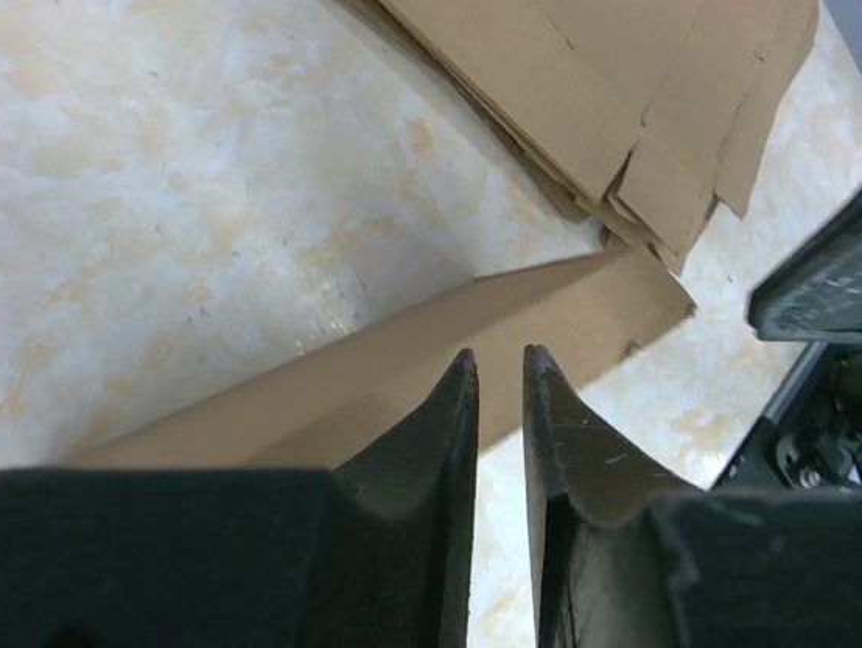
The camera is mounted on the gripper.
What distance separates the cardboard @ (592, 306) from the camera? (Unit: cm) Reply in plain English.

About 21.8 cm.

how far the plain brown corrugated paper box @ (610, 16) from gripper fingers
(Unit: cm) Reply in plain English.

About 30.8 cm.

Right or left: which way to slide the gripper toward the cardboard @ (592, 306)? Reply in plain English.

From what I can see, right.

